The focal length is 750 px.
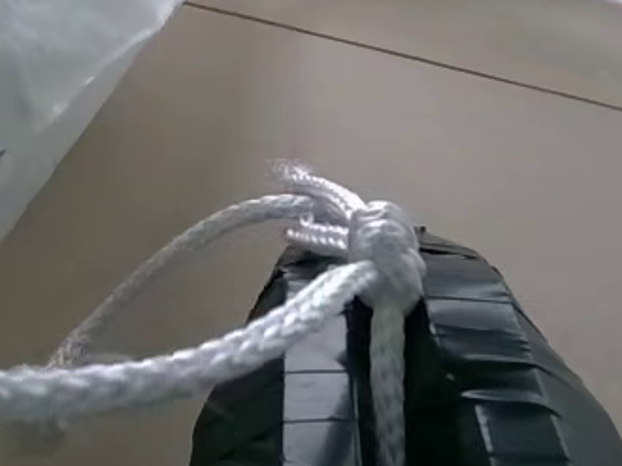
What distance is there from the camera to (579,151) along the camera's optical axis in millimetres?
261

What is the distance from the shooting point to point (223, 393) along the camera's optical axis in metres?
0.065

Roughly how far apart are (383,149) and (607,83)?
10.9 cm

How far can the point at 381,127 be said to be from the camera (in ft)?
0.839

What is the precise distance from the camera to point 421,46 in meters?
0.303

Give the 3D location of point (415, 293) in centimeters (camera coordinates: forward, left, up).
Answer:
(7.2, -1.0, -0.6)

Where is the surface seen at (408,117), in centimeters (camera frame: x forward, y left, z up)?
(26.2, -3.4, 4.1)

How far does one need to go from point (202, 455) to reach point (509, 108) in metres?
0.240

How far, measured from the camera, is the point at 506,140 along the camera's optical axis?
26.0 cm

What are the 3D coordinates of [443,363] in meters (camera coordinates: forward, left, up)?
(0.065, -0.011, -0.011)

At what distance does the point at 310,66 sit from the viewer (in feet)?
0.914

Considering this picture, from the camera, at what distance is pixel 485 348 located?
67mm

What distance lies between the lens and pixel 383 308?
72mm

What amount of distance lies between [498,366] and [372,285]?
0.047 feet

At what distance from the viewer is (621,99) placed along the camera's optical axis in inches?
11.32
